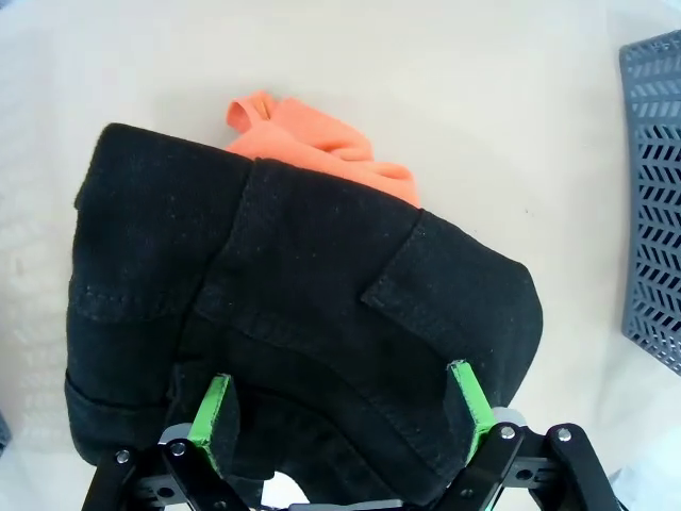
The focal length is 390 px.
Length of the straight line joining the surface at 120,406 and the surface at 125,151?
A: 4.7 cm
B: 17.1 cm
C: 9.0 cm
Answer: C
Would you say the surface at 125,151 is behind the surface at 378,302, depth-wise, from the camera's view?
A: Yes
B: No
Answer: B
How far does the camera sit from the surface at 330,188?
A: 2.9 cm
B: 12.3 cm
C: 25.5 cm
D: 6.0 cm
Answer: B
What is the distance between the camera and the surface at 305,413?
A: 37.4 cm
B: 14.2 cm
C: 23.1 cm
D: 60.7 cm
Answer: B
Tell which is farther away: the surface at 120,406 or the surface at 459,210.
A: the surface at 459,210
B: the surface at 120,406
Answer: A
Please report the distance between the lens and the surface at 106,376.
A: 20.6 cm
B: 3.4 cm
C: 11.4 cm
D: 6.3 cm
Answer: C
